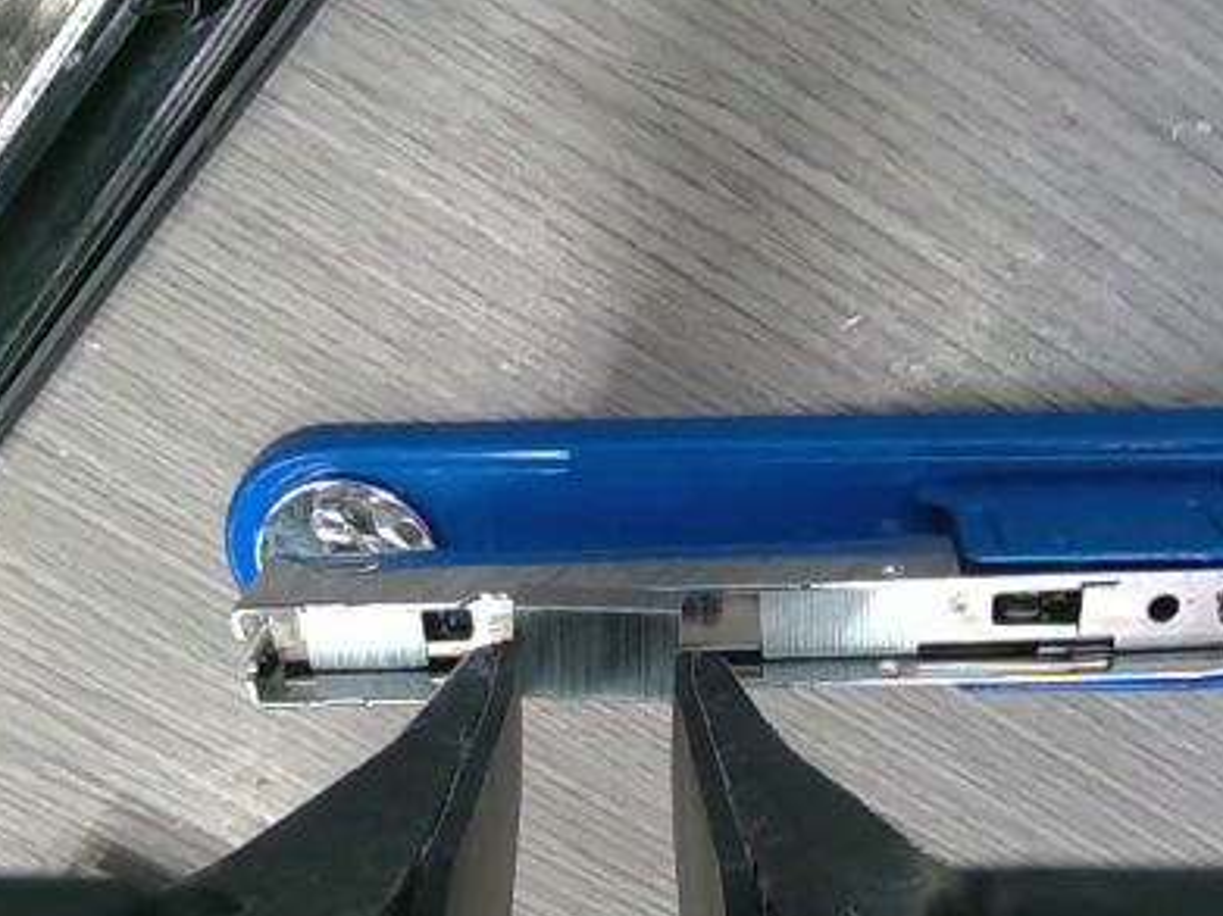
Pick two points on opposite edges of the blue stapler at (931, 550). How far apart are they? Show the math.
Actual size ≈ 3.7 cm
Edges: (929, 417), (933, 683)
Size in pixels = √((933 − 929)² + (683 − 417)²) = 266 px
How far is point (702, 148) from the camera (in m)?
0.161
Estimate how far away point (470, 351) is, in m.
0.177
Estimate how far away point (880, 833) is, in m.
0.089
